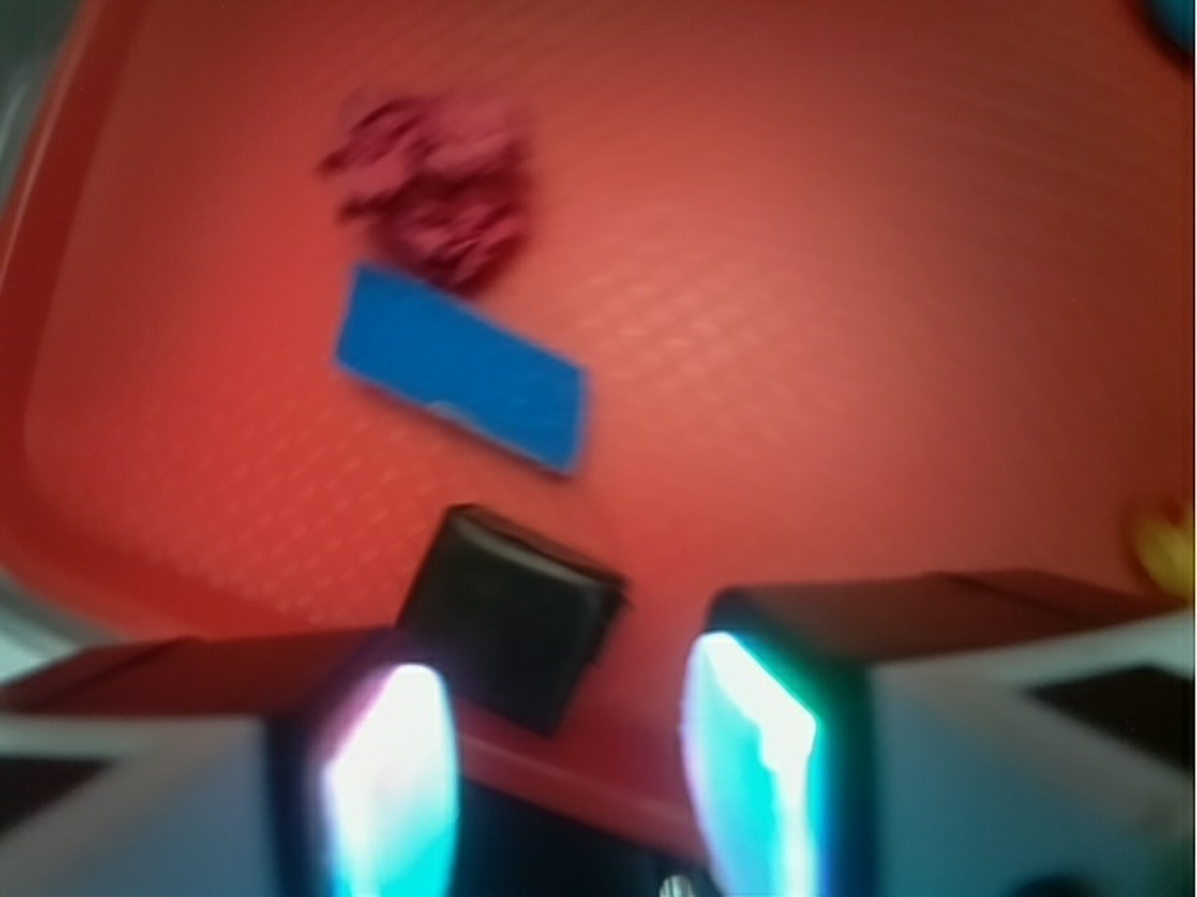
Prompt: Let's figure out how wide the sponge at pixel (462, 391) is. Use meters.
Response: 0.024 m, roughly.

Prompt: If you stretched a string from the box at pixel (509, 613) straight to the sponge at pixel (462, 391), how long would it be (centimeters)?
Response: It's about 5.3 cm.

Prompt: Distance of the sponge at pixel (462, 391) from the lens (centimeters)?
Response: About 14.5 cm from the camera.

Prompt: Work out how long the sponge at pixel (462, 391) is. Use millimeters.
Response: 65 mm or so.

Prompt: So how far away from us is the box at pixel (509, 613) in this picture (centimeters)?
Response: It's about 14.3 cm away.

